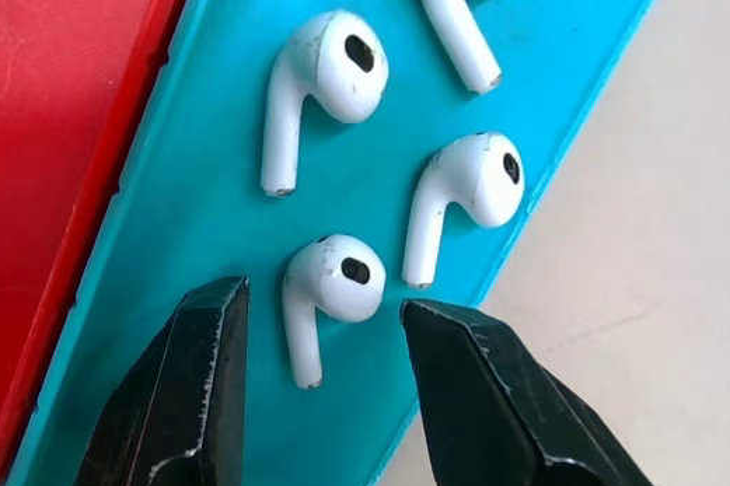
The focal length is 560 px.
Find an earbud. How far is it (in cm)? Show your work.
Position in the image: (335, 276)
Endpoints: (287, 345), (365, 245)
Apparent size = √((365 - 287)² + (345 - 245)²) = 127 px
Real size ≈ 2.3 cm
Distance from the camera = focal length · real size / apparent size = 560 · 2.3 / 127 = 10.1 cm
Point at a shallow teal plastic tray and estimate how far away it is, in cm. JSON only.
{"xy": [192, 220], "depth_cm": 9.4}
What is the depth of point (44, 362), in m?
0.07
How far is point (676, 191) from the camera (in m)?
0.11
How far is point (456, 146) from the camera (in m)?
0.10
